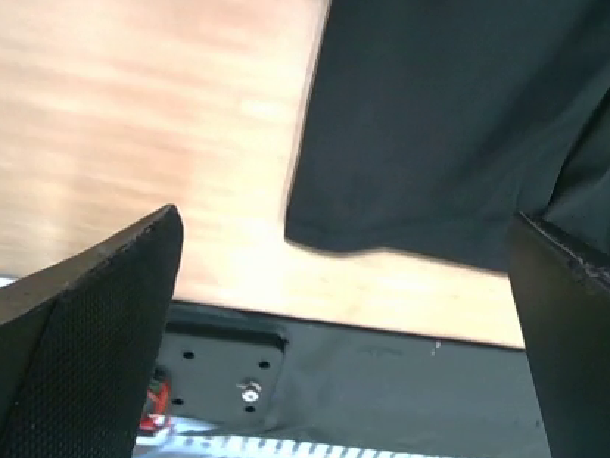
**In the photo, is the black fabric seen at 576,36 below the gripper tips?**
no

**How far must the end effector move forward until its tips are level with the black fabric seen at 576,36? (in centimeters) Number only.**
10.3

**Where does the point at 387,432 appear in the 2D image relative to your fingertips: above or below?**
below

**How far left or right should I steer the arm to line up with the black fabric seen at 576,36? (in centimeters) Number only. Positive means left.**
-9.2

